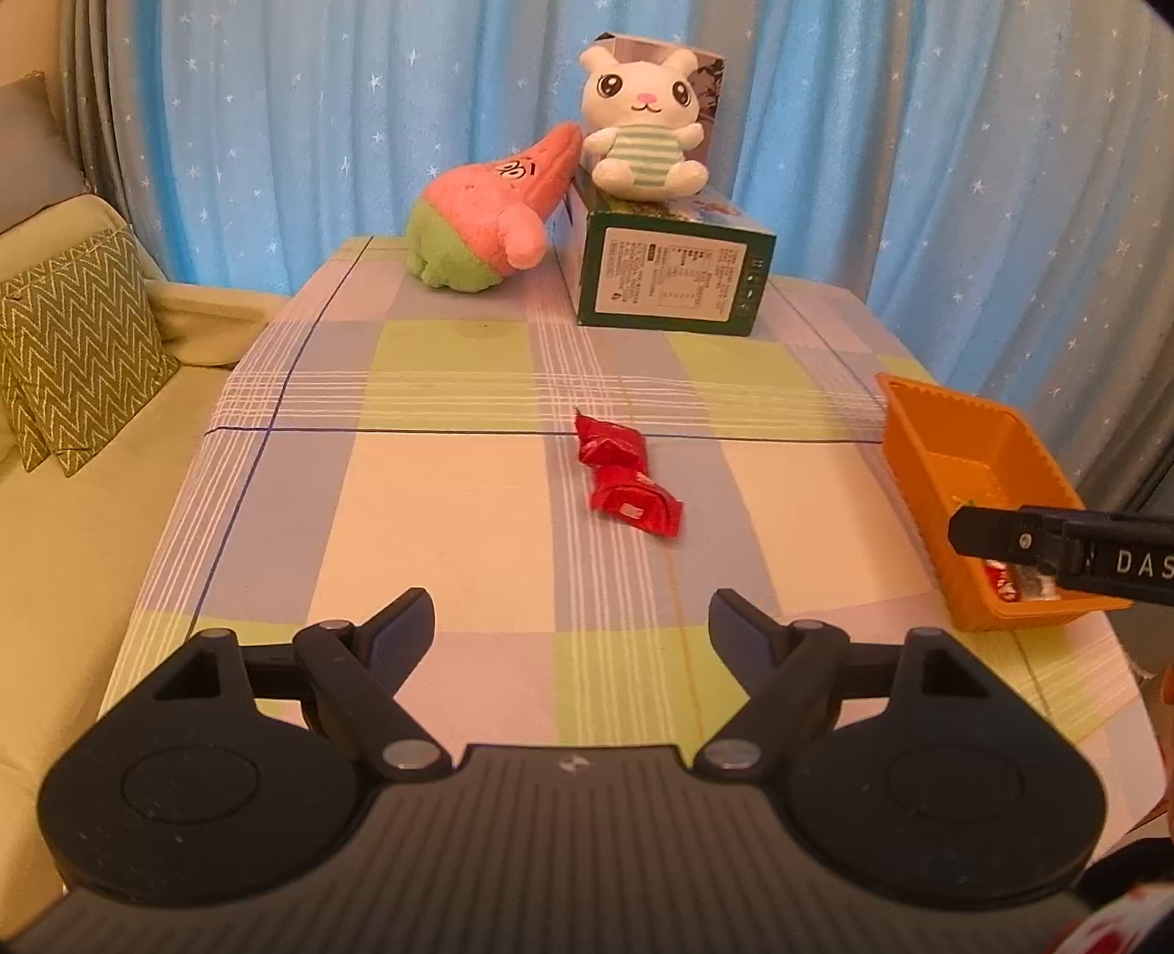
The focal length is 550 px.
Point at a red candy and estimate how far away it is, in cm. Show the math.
Pixel: (625, 494)
Endpoints: (594, 481), (680, 517)
Size in pixels = √((680 - 594)² + (517 - 481)²) = 93 px
True size ≈ 6.4 cm
Depth = focal length × true size / size in pixels = 550 × 6.4 / 93 = 37.8 cm
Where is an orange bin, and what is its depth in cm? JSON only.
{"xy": [955, 448], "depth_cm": 47.3}
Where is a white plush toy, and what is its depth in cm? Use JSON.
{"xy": [642, 107], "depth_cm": 45.5}
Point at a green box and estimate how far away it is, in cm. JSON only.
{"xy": [682, 263], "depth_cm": 52.6}
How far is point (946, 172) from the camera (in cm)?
66.9
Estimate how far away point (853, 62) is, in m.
0.585
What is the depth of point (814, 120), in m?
0.694
